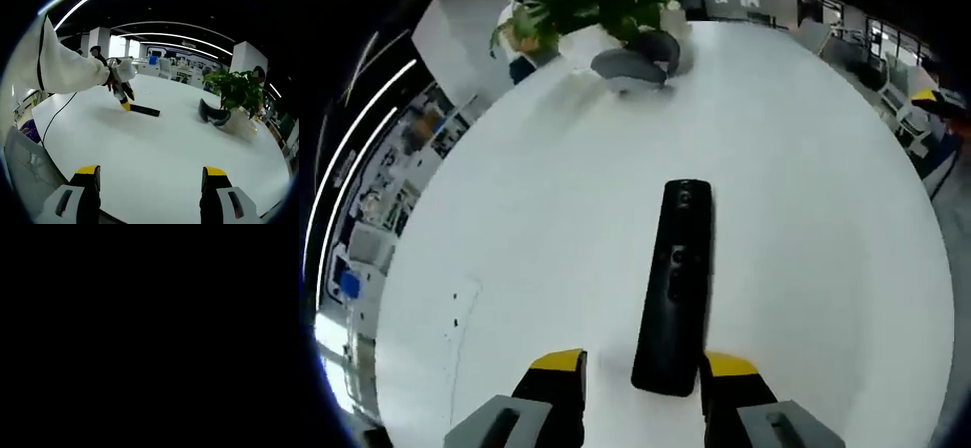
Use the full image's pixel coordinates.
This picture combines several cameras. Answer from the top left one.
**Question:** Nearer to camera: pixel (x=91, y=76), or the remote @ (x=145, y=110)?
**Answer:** pixel (x=91, y=76)

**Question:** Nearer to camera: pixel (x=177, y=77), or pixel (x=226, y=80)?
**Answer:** pixel (x=226, y=80)

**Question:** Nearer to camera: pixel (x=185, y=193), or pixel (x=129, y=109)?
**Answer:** pixel (x=185, y=193)

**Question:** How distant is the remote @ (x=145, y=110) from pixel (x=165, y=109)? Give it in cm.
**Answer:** 10.5

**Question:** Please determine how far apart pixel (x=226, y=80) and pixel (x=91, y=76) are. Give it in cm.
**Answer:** 56.5

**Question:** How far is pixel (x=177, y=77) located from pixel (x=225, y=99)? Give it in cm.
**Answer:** 216.0

